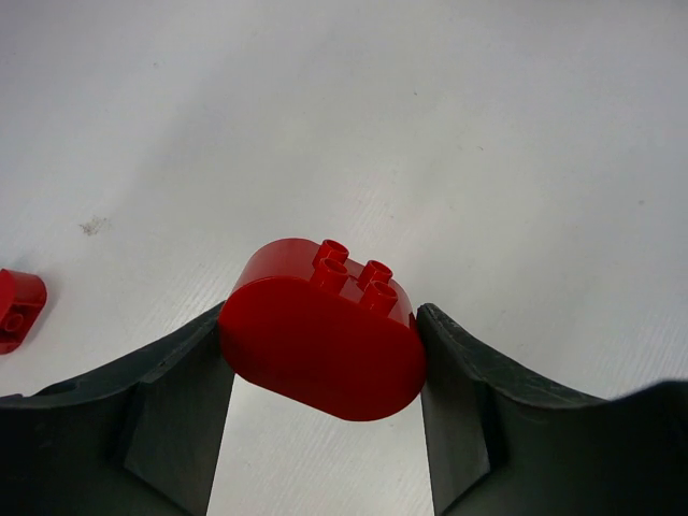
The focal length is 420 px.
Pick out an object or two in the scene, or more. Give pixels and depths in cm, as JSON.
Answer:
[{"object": "red brick", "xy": [324, 334], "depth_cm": 11.7}, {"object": "white counter", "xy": [484, 129], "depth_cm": 33.0}]

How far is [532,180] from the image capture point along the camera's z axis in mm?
324

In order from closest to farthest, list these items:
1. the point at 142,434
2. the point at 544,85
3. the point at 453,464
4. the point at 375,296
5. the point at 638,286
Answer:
1. the point at 142,434
2. the point at 453,464
3. the point at 375,296
4. the point at 638,286
5. the point at 544,85

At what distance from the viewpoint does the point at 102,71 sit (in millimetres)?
336

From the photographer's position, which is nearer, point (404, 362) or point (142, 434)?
point (142, 434)

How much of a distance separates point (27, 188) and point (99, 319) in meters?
0.119

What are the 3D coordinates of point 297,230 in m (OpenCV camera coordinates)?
(-0.032, -0.025, 0.316)

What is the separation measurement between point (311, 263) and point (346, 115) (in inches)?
9.35

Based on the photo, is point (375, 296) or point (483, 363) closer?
point (483, 363)

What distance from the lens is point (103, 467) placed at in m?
0.065

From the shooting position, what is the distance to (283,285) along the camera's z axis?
113 mm

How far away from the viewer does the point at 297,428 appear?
292 mm

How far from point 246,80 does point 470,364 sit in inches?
12.45

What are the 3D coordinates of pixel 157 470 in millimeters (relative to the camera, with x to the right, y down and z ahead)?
(-36, 41, 82)

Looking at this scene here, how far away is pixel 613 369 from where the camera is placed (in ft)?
0.984

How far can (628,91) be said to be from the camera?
0.337 meters

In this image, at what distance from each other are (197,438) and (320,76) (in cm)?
30.4

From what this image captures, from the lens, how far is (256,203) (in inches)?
12.55
